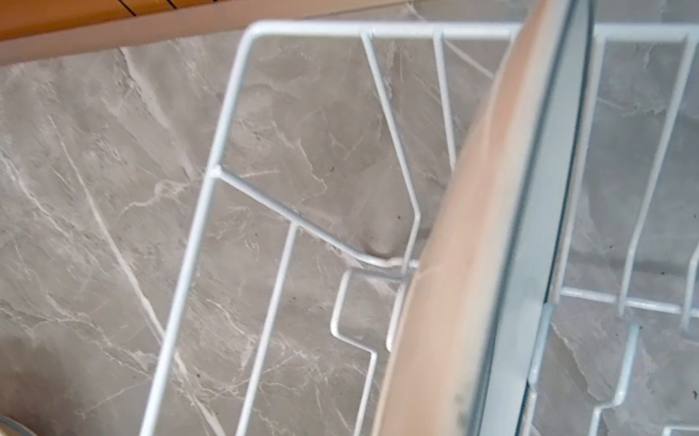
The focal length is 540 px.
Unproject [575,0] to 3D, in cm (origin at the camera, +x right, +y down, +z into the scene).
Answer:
(3.0, -2.6, 7.4)

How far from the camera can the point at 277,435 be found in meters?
0.283

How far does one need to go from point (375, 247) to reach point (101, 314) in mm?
187

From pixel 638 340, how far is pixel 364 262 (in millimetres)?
140

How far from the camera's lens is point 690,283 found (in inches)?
9.38

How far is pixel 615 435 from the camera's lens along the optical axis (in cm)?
23.0

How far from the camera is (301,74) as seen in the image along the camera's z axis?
349 millimetres

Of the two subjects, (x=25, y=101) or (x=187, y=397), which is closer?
(x=187, y=397)

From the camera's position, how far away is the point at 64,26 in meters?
0.472

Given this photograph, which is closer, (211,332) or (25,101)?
(211,332)

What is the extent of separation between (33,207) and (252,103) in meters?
0.180

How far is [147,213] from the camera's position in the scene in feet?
1.177

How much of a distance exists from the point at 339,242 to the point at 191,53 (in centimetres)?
17.7

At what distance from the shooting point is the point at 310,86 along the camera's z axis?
0.345 meters

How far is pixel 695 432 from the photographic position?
0.722ft

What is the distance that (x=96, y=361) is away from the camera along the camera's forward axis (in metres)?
0.338

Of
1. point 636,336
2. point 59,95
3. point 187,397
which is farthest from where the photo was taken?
point 59,95

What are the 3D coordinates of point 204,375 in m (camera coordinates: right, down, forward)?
(-0.085, 0.088, 0.309)

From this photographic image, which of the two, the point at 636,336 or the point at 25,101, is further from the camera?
the point at 25,101

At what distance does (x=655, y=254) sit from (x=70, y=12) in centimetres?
44.7

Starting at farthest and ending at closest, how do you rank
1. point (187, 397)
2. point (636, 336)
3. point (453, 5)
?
point (453, 5) → point (187, 397) → point (636, 336)

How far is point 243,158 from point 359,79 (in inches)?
3.33

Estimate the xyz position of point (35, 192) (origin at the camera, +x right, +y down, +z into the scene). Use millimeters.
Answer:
(-226, -14, 399)
